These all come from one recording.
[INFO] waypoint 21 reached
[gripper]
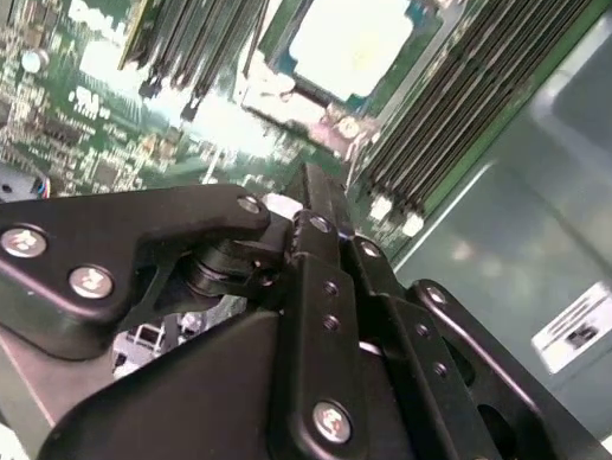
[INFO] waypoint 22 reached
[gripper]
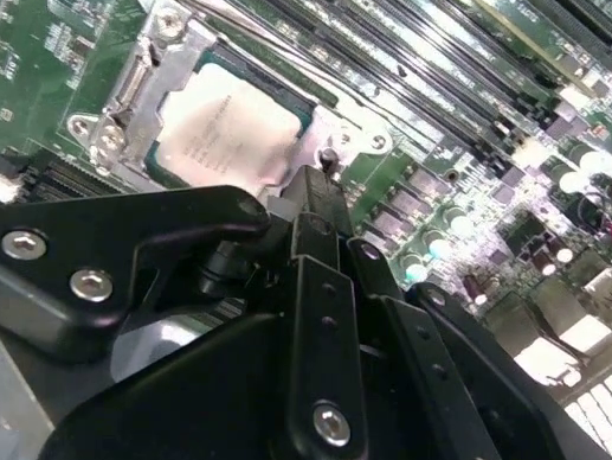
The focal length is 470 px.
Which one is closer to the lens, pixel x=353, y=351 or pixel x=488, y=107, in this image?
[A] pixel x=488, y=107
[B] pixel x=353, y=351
[B]
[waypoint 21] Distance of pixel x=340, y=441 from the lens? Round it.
0.06 meters
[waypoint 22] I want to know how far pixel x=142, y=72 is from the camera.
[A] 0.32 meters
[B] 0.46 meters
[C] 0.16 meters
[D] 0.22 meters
[C]
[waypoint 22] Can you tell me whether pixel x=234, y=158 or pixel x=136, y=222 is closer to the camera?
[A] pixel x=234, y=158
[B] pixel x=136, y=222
[B]
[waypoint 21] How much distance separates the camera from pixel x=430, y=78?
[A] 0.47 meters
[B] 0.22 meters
[B]
